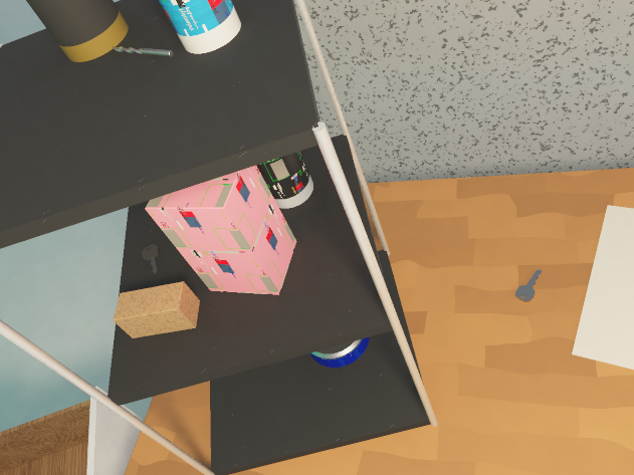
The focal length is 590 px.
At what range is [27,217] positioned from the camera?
369 mm

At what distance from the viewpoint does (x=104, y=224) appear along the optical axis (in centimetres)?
259.2

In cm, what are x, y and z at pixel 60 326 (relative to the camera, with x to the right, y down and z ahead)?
(-100.0, 34.9, 228.8)

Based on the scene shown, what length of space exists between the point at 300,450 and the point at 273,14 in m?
0.499

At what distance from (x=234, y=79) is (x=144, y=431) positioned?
1.254 ft

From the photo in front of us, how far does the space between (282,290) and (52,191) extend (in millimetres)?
246

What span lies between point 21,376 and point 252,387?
5.823 ft

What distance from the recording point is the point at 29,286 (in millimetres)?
2487

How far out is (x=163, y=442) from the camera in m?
0.622

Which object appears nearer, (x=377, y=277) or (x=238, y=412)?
(x=377, y=277)

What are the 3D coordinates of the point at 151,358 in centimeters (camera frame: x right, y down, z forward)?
(-15.9, 11.6, 56.3)

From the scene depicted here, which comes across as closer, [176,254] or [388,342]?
[176,254]

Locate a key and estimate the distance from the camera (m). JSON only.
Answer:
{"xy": [527, 288], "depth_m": 0.755}

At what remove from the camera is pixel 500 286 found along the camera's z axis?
0.772 meters

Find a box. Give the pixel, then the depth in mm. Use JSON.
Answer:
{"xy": [229, 232], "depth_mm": 493}

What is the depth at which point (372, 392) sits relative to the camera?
72.1 centimetres

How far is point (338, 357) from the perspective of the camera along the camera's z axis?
0.729 m

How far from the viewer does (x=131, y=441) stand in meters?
1.055
